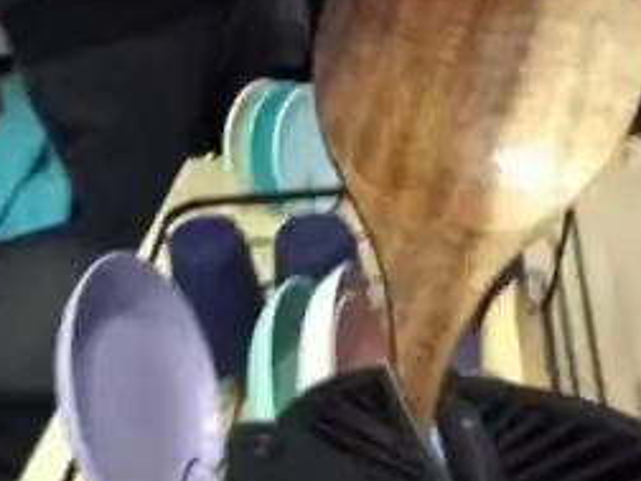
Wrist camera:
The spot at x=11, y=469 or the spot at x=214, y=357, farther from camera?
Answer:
spot at x=11, y=469
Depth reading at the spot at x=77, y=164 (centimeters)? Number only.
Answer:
117.6
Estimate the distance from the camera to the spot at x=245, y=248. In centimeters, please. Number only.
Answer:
64.9
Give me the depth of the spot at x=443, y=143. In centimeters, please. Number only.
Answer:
20.5
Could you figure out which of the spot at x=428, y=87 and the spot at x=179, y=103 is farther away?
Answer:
spot at x=179, y=103
